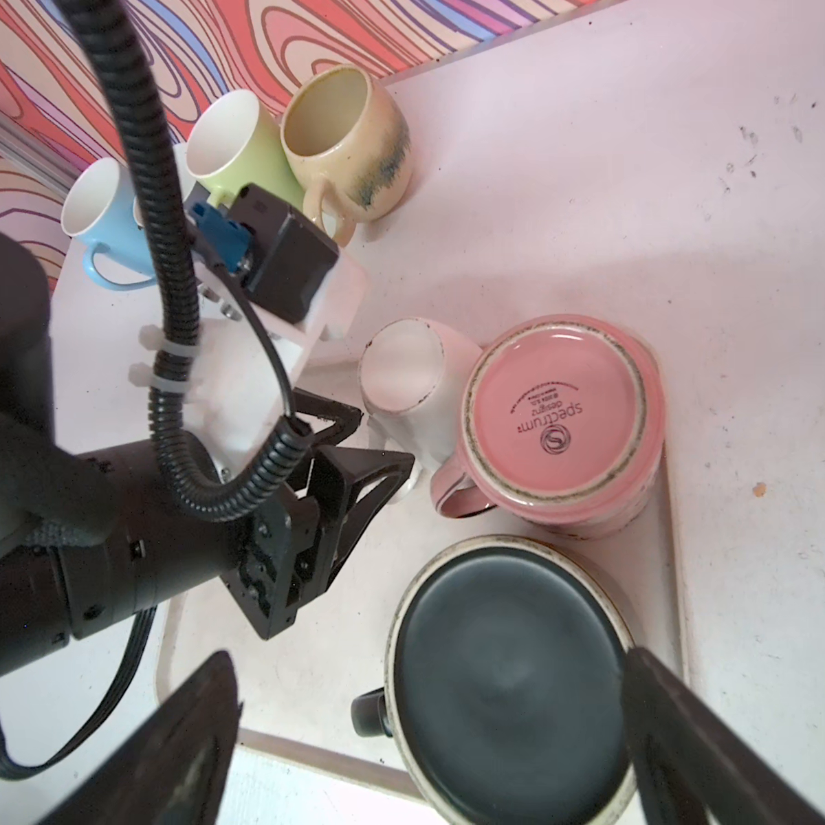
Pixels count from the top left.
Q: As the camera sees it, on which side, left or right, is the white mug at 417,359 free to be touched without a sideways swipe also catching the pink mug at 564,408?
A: Left.
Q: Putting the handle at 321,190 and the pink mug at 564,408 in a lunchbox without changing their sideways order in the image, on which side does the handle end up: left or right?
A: Left.
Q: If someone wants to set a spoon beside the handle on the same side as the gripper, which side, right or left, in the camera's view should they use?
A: Right.
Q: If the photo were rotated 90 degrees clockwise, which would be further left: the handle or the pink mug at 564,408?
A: The pink mug.
